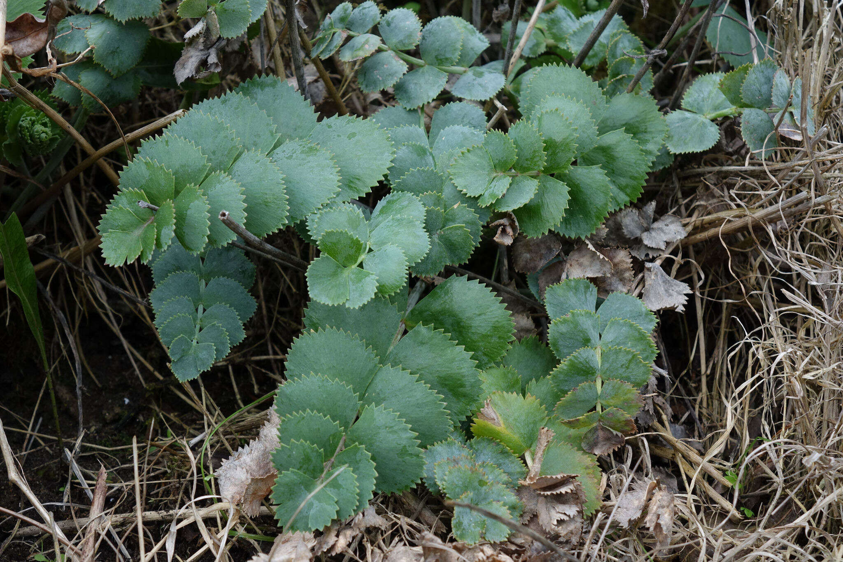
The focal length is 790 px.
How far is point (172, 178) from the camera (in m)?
0.497
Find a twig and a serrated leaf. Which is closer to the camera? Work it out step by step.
Twig: pixel (97, 157), depth ≈ 59.3 cm
Serrated leaf: pixel (467, 318), depth ≈ 53.3 cm
Compare the depths: 53.3 < 59.3
Closer: serrated leaf
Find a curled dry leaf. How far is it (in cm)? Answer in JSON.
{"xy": [552, 497], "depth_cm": 48.4}
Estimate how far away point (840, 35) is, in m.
0.666
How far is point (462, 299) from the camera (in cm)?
53.6
